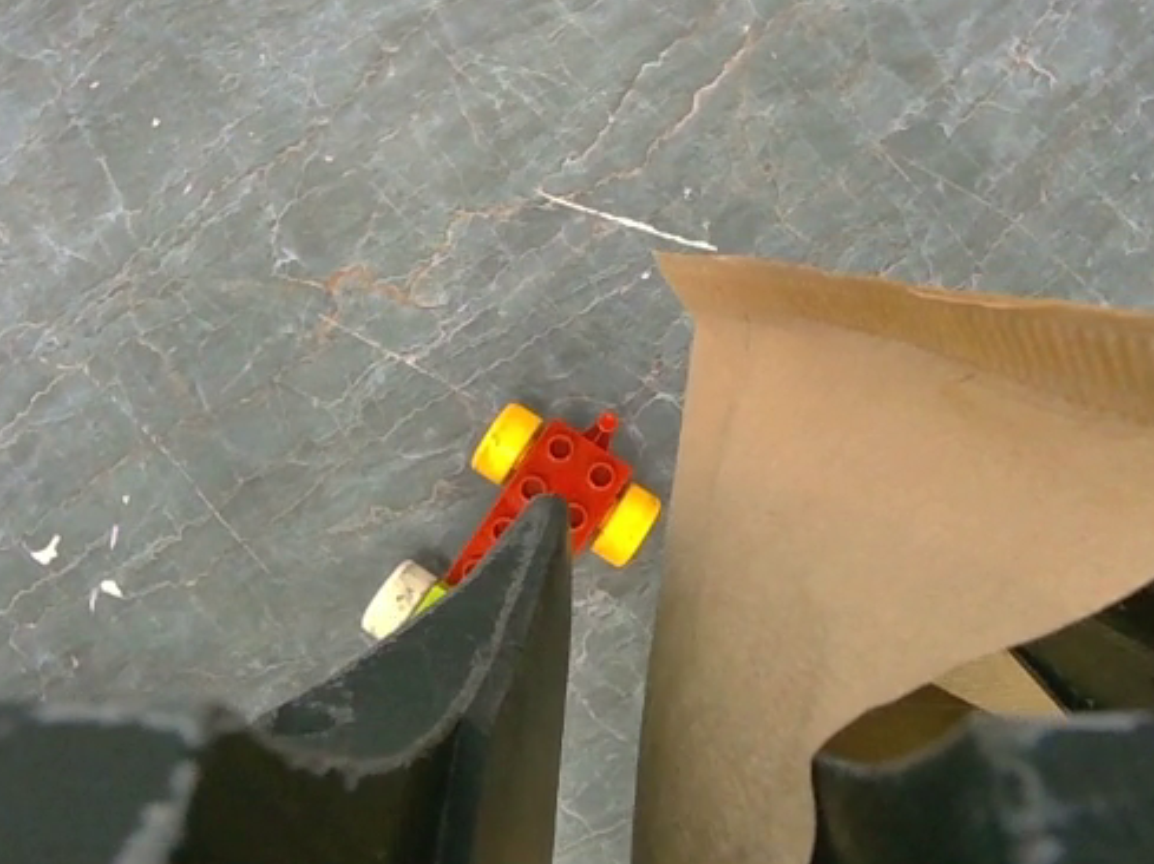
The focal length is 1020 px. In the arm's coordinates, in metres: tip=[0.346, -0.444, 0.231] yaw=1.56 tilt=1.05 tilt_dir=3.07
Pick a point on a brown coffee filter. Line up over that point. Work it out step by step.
Brown coffee filter: at (945, 508)
Going straight down, the gripper lands at: (577, 543)
Gap right in the picture ≈ 0.027 m
Gap up in the picture ≈ -0.002 m
Picture right, in the arm's axes = (cos(yaw), sin(yaw)) = (cos(1.56), sin(1.56)) = (0.011, 1.000)
Picture up, in the arm's axes = (-sin(yaw), cos(yaw)) = (-1.000, 0.011)
Move = gap right × picture right + gap up × picture up = 0.027 × (0.011, 1.000) + (-0.002) × (-1.000, 0.011) = (0.002, 0.027) m
New position = tip + move = (0.346, -0.444) + (0.002, 0.027) = (0.348, -0.417) m
Distance to move = √(0.002² + 0.027²) = 0.027 m
Lined up already (within 0.02 m)? 0.027 ≥ 0.02, so no
